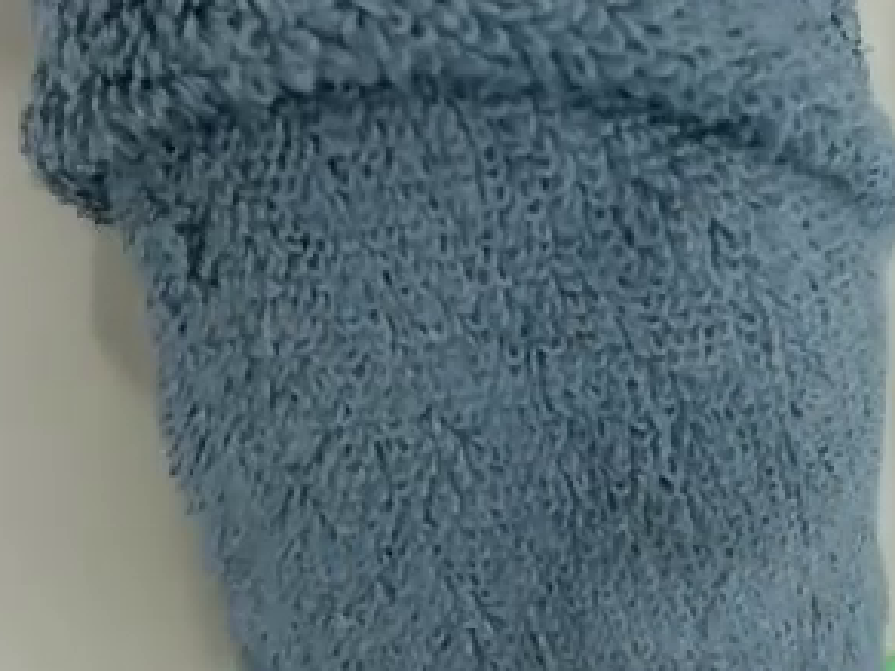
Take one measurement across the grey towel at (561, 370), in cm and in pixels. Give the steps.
Physical span ≈ 6.5 cm
Edge pixels: (160, 370), (884, 370)
Span in pixels = 884 − 160 = 724 px
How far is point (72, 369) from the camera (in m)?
0.13
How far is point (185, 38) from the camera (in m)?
0.07
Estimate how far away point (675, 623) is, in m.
0.09
